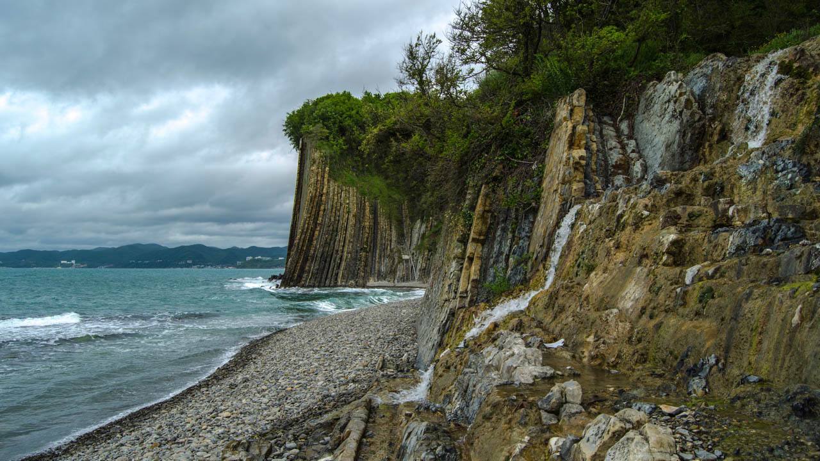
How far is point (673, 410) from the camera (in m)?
3.12
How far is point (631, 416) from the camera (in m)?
3.09
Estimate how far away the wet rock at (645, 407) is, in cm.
326.2
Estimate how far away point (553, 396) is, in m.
3.84
